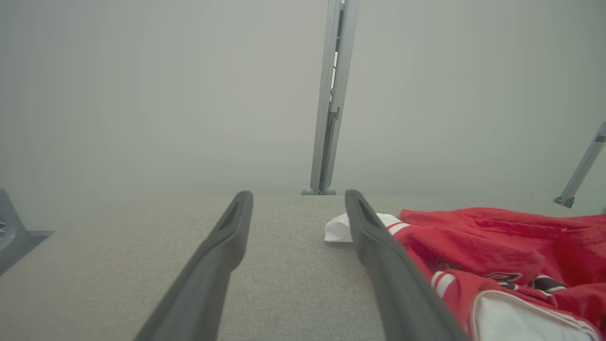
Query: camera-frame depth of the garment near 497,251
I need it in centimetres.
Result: 22.2
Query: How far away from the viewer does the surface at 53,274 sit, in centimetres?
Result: 25.7
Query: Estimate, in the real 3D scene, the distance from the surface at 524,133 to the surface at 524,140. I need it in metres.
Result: 0.028
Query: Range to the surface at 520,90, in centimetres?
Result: 70.0
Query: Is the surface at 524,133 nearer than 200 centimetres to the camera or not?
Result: Yes
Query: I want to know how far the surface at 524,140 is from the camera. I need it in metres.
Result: 0.778
